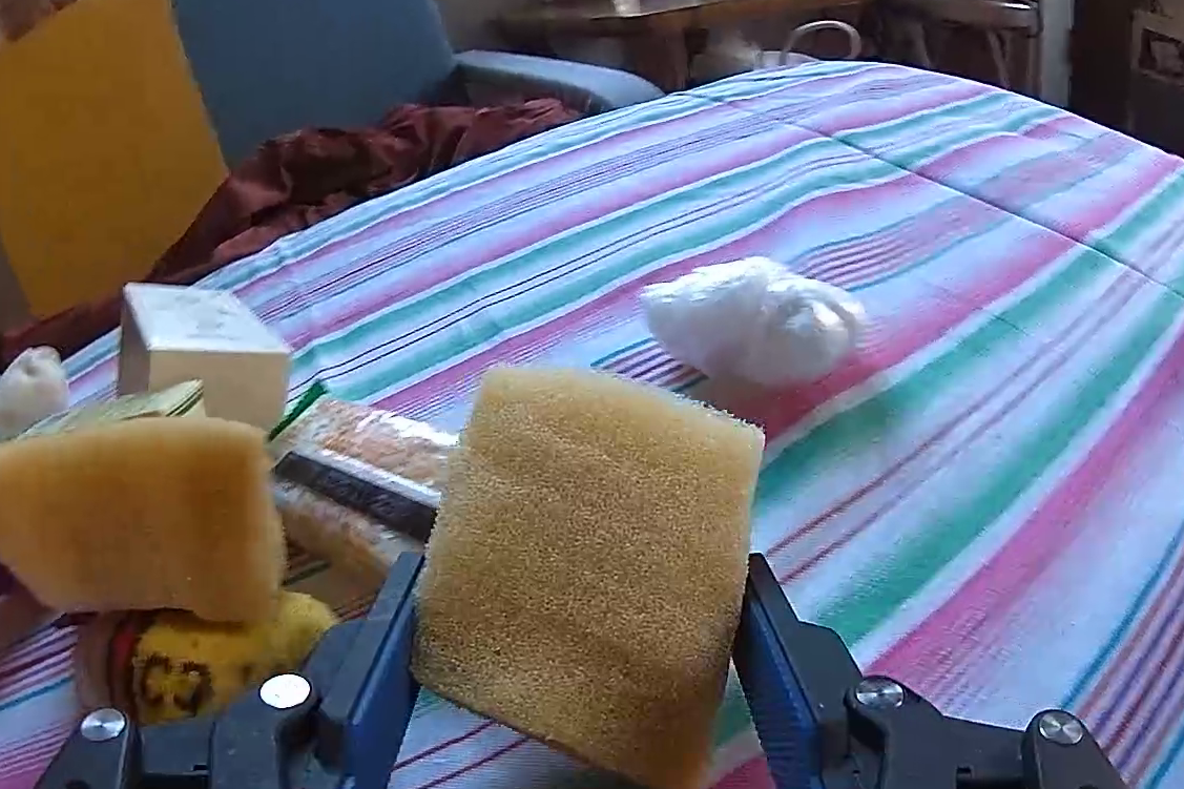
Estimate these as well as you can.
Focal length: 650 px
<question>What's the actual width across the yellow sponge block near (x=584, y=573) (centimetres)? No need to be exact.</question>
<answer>5 cm</answer>
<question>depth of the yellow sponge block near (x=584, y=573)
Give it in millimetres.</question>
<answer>102 mm</answer>
